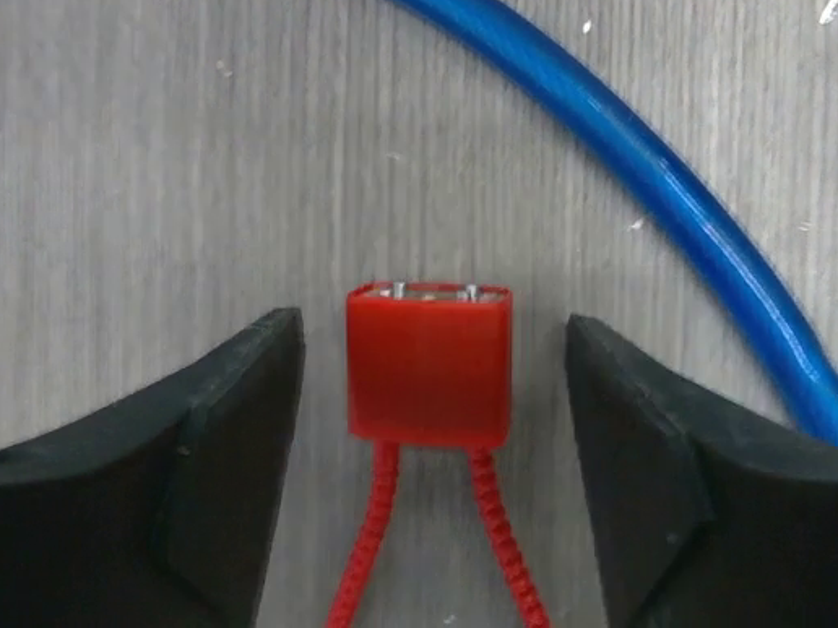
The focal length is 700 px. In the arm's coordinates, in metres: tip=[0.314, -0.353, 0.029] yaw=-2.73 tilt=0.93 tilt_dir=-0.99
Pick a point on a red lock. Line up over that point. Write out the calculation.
Red lock: at (427, 328)
Going straight down, the gripper lands at: (429, 326)
Error right in the picture ≈ 0.002 m
Error up in the picture ≈ 0.000 m
Picture right, in the arm's axes = (cos(yaw), sin(yaw)) = (cos(-2.73), sin(-2.73)) = (-0.916, -0.400)
Picture up, in the arm's axes = (-sin(yaw), cos(yaw)) = (0.400, -0.916)
Move = error right * picture right + error up * picture up = 0.002 * (-0.916, -0.400) + 0.000 * (0.400, -0.916) = (-0.002, -0.001) m
Goal = tip + move = (0.314, -0.353) + (-0.002, -0.001) = (0.312, -0.354) m
Length of the move = sqrt((-0.002)^2 + (-0.001)^2) = 0.002 m
Already lined up (within 0.02 m)? 0.002 < 0.02, so yes
